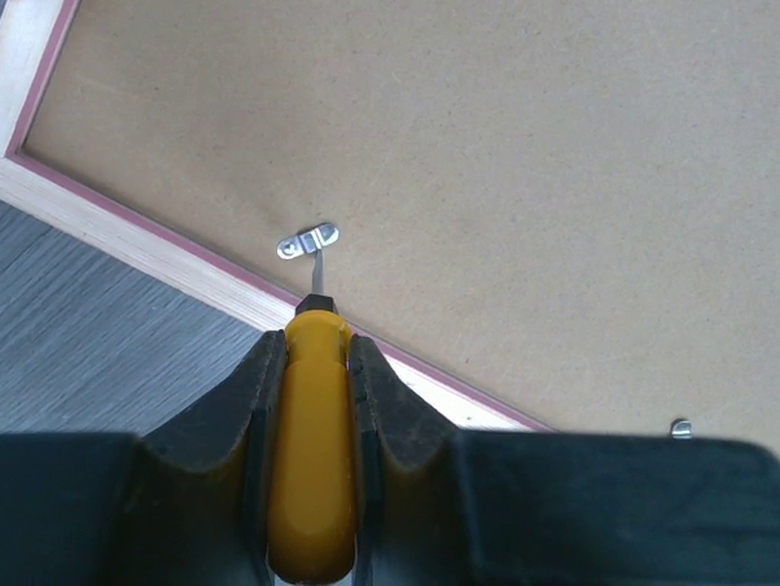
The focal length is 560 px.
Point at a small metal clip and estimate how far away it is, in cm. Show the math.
Position in the image: (314, 239)
Edges: (279, 253), (336, 230)
Apparent size = √((336 − 279)² + (253 − 230)²) = 61 px
True size ≈ 2.4 cm
Distance = focal length × true size / apparent size = 560 × 2.4 / 61 = 22.0 cm
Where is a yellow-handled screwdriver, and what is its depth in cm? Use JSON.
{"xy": [310, 511], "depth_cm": 8.5}
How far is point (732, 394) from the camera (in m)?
0.242
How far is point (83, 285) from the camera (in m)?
0.227
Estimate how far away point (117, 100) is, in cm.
19.5
